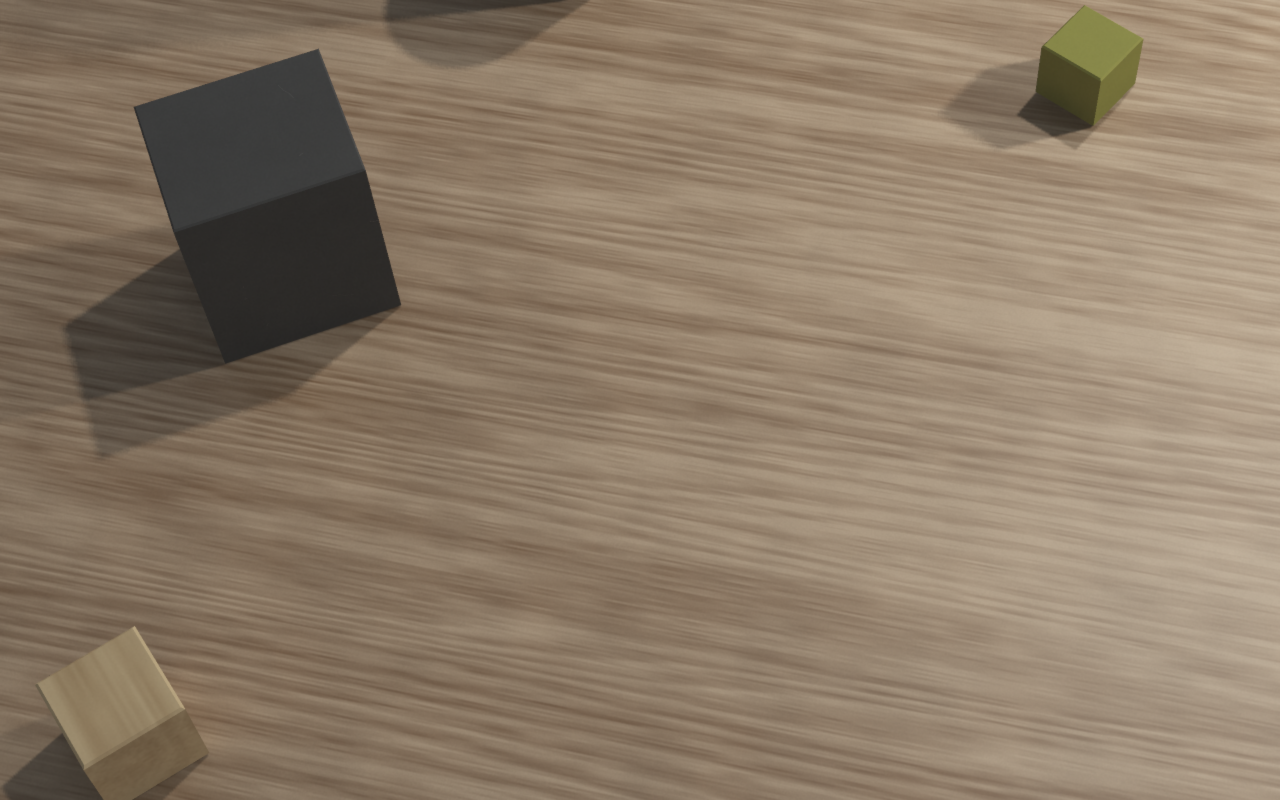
Prompt: Need depth of the cube @ column 1088, row 65 from the camera. (in centimeters)
Response: 99.7

Prompt: distance from camera to the point at column 1069, row 104, in centimeters?
Response: 102.0

Prompt: In this picture, how far from the camera is the point at column 501, row 121, in centimeters?
Response: 104.3

Prompt: the camera and the block @ column 122, row 718 more than 64 cm apart? Return a boolean.
Response: True

Prompt: Estimate the true distance between the box @ column 269, row 204 and the block @ column 122, row 718. (in centimeters)
Response: 21.3

